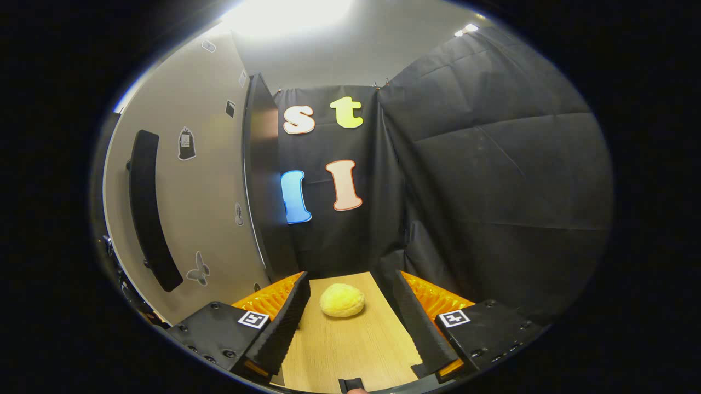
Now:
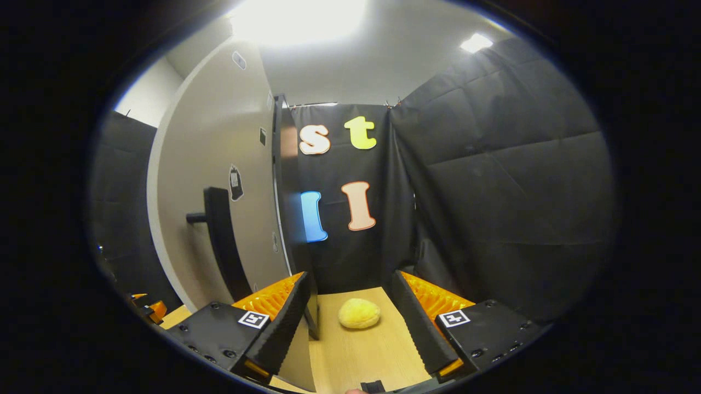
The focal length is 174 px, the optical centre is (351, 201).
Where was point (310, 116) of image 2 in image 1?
[295, 97]
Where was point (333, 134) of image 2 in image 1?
[318, 114]
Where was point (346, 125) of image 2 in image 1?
[332, 104]
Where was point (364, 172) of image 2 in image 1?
[350, 150]
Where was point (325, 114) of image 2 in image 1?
[310, 95]
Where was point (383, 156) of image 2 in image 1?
[370, 135]
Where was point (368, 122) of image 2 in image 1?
[355, 102]
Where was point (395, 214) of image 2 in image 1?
[383, 195]
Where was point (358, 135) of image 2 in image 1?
[344, 115]
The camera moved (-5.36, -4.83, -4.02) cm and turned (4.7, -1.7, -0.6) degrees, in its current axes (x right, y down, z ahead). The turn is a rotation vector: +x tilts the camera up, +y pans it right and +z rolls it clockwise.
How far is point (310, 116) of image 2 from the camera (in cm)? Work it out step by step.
Match in image 1: (295, 97)
Lens distortion: too large to triangulate
Estimated depth ≈ 100.7 cm
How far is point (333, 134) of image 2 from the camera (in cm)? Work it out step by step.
Match in image 1: (318, 114)
Lens distortion: too large to triangulate
Estimated depth ≈ 102.9 cm
